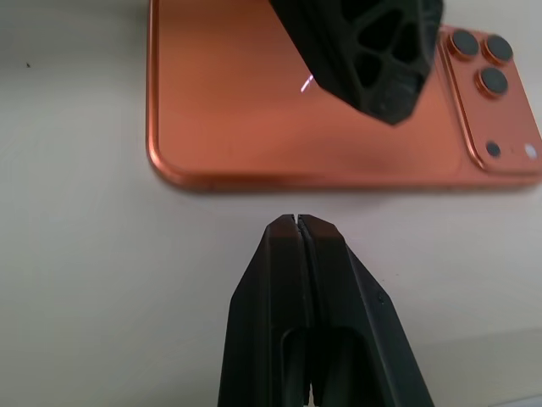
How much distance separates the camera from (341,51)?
7.1 centimetres

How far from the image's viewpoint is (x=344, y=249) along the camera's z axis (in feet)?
0.232

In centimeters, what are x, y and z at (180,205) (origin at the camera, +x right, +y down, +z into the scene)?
(-2.7, 0.1, 10.7)

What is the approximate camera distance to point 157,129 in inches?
4.33

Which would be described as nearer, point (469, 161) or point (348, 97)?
point (348, 97)

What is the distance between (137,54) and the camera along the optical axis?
11.8 cm

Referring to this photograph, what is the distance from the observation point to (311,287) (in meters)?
0.065

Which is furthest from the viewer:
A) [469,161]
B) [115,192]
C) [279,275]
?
[469,161]

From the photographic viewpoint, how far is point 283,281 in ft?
0.211

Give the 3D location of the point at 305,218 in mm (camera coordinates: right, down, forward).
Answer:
(10, 4, 86)

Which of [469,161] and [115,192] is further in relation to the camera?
[469,161]

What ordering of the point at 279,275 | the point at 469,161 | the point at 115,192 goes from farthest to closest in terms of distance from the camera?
the point at 469,161, the point at 115,192, the point at 279,275

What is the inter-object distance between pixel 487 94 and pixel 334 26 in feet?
0.418

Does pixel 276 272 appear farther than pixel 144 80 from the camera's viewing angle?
No

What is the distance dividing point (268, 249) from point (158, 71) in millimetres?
79

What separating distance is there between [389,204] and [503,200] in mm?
62

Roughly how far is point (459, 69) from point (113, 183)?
16.0 centimetres

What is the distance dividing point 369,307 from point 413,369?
1.2cm

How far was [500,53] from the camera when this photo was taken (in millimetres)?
168

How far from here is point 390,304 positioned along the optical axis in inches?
2.49

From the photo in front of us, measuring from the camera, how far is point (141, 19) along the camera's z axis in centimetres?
12.0

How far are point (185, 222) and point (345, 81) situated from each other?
2.45 inches

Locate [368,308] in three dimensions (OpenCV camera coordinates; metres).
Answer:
(0.019, 0.019, 0.061)
